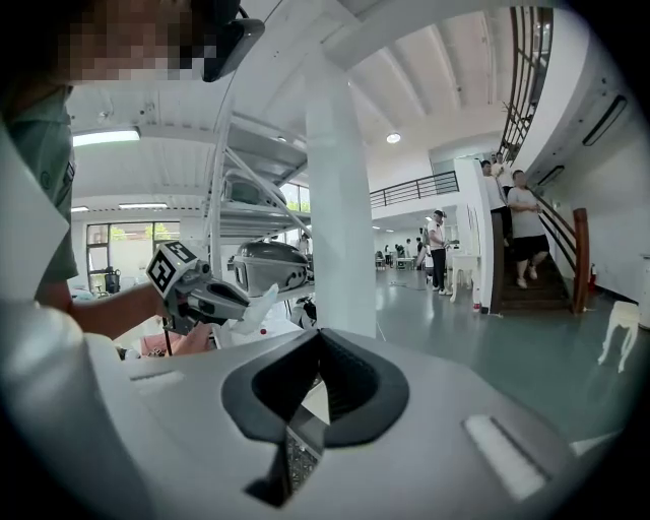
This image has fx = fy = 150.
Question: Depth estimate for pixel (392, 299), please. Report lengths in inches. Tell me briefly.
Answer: I'd estimate 104.6 inches.

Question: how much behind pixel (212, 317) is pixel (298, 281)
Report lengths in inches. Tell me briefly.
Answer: About 24.7 inches.

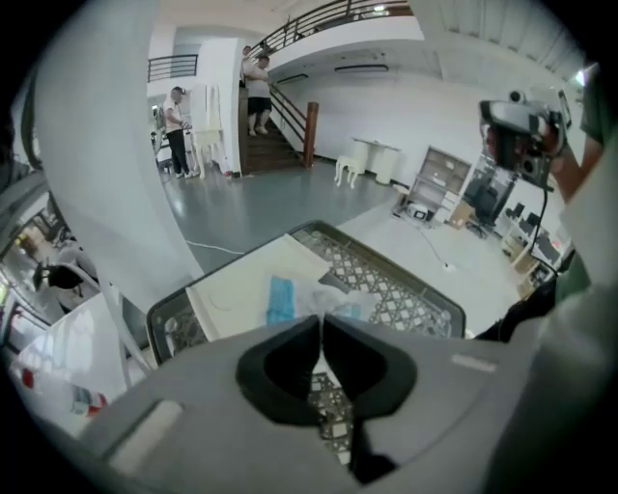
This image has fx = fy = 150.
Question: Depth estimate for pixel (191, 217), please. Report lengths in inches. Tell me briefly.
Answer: I'd estimate 44.3 inches.

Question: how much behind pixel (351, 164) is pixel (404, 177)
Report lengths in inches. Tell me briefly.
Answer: About 29.9 inches.

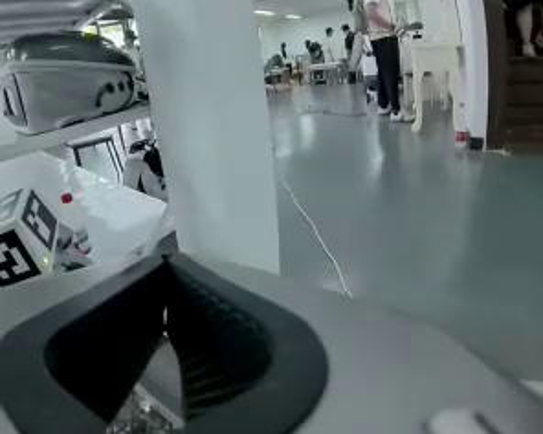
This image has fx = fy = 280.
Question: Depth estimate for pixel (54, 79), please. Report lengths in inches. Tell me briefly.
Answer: I'd estimate 18.2 inches.

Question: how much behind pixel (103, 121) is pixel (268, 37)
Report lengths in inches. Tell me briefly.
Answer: About 226.4 inches.

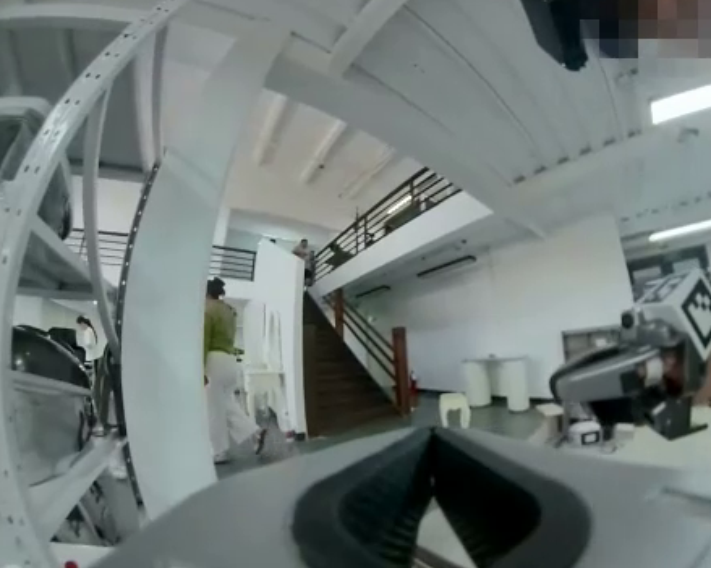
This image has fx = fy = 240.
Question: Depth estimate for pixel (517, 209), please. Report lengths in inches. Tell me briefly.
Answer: I'd estimate 90.4 inches.

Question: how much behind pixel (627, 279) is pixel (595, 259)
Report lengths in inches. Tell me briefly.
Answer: About 15.1 inches.

